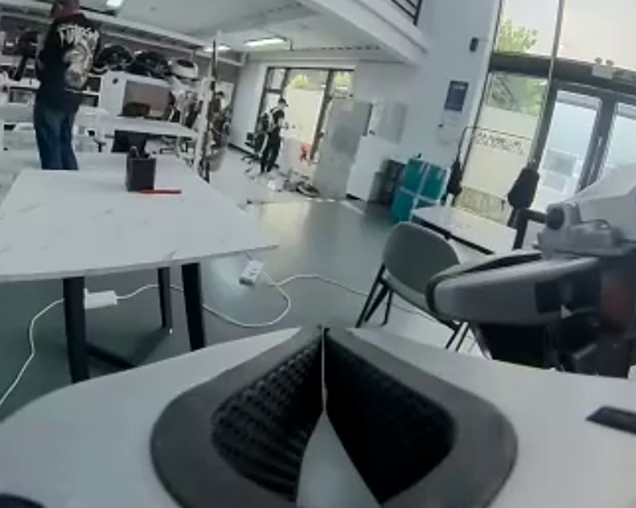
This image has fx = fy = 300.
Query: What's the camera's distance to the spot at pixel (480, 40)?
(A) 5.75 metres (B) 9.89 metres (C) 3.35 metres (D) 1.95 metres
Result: (C) 3.35 metres
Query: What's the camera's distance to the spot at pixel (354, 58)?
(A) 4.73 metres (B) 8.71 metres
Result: (A) 4.73 metres
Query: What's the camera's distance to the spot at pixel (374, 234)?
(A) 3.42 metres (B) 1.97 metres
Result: (A) 3.42 metres
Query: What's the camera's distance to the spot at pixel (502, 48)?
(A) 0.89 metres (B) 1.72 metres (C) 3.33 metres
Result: (C) 3.33 metres
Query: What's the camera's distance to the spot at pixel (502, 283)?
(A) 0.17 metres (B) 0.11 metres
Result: (A) 0.17 metres
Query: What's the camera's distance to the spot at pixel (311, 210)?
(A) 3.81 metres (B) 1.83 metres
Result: (A) 3.81 metres
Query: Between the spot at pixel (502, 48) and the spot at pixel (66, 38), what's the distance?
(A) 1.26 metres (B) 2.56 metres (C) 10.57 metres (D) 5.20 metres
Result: (D) 5.20 metres
